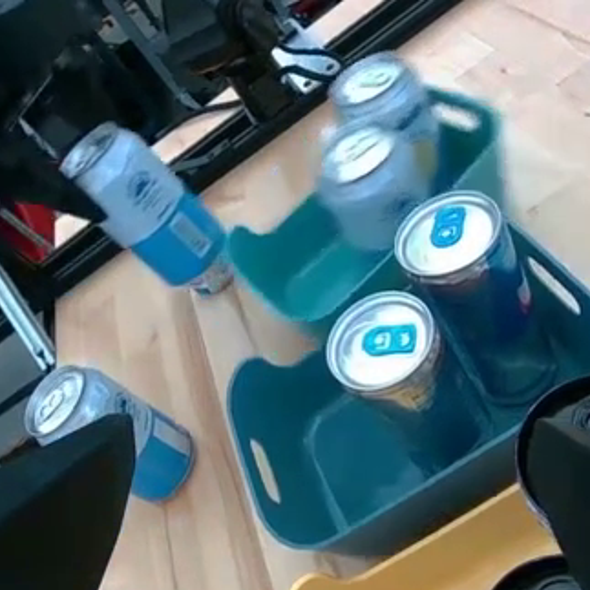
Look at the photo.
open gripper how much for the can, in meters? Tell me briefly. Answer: Just about 0.063 meters.
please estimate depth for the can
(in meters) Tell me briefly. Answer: About 0.407 meters.
